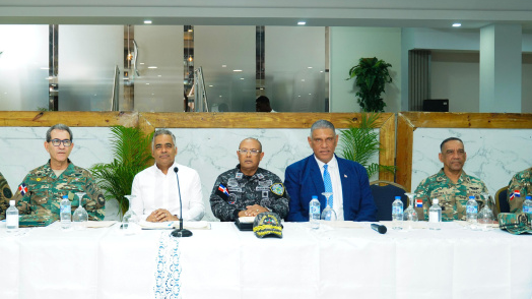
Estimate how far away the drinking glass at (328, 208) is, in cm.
332.0
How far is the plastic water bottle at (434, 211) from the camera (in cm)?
327.5
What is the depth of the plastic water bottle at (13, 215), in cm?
302.3
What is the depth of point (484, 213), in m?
3.25
